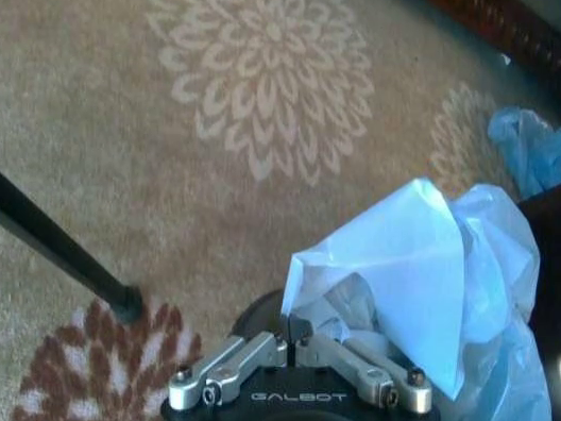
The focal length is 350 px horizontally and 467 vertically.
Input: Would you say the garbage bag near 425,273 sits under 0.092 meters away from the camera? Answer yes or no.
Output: No
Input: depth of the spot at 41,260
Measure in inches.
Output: Approximately 15.0 inches.
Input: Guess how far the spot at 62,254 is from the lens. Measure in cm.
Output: Approximately 26.1 centimeters.
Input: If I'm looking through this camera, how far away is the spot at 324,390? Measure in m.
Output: It's 0.132 meters away.
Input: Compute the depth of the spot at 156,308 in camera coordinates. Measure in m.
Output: About 0.423 meters from the camera.
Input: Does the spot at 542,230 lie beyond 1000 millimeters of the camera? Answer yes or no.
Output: No
